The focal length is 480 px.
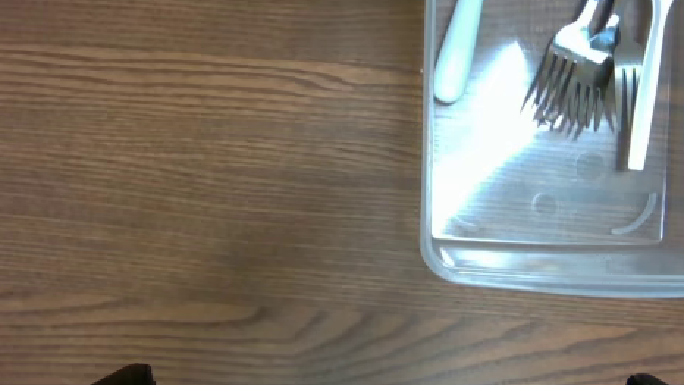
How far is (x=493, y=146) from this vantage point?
307 mm

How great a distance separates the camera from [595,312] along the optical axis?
0.977 feet

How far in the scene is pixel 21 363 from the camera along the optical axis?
12.81 inches

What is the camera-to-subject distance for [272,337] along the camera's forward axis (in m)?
0.314

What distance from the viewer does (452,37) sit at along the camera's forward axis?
30.1cm

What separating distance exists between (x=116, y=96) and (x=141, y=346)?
0.163 metres

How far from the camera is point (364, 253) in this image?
0.311 metres

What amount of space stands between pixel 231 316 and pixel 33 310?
0.423ft

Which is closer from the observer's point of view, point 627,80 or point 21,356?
point 627,80

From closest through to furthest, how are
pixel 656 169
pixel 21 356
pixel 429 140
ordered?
pixel 429 140
pixel 656 169
pixel 21 356

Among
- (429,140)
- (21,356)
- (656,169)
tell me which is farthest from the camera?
(21,356)

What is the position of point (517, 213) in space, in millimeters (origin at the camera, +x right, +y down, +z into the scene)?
(116, 14, 304)

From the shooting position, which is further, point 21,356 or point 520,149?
point 21,356

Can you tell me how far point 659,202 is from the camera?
0.974 feet

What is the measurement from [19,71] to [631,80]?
39.4cm

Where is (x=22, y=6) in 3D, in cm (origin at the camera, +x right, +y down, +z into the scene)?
(-20.3, -11.8, 33.3)

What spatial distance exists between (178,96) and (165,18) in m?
0.051

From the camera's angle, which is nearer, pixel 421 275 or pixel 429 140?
pixel 429 140

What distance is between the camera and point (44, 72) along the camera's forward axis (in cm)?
33.0

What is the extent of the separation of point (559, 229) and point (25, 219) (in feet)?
1.144

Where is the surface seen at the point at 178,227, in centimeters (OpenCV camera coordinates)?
(-10.5, 2.3, 32.1)

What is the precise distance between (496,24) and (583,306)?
195mm

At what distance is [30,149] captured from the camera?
1.081 feet
